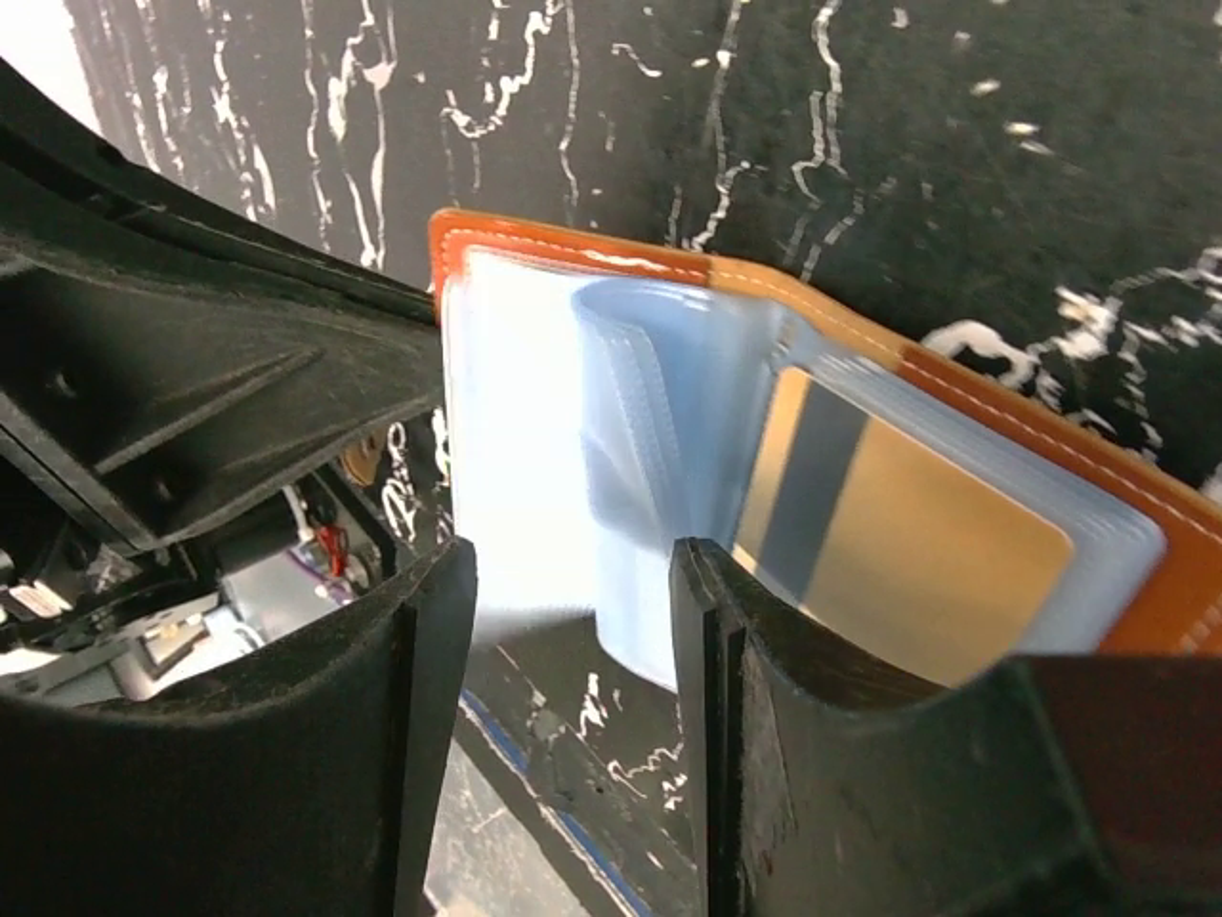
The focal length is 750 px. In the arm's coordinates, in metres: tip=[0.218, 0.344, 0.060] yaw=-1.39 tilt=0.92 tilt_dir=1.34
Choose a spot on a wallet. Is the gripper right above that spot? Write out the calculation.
Wallet: pixel (646, 396)
Going straight down, the gripper lands at: (660, 504)
Gap right in the picture ≈ -0.006 m
Gap up in the picture ≈ 0.024 m
Picture right, in the arm's axes = (cos(yaw), sin(yaw)) = (cos(-1.39), sin(-1.39)) = (0.180, -0.984)
Picture up, in the arm's axes = (-sin(yaw), cos(yaw)) = (0.984, 0.180)
Move = gap right · picture right + gap up · picture up = -0.006 · (0.180, -0.984) + 0.024 · (0.984, 0.180) = (0.023, 0.010) m
New position = tip + move = (0.218, 0.344) + (0.023, 0.010) = (0.241, 0.354) m
Length of the move = √(0.023² + 0.010²) = 0.025 m
Lined up (within 0.02 m)? 0.025 ≥ 0.02, so no
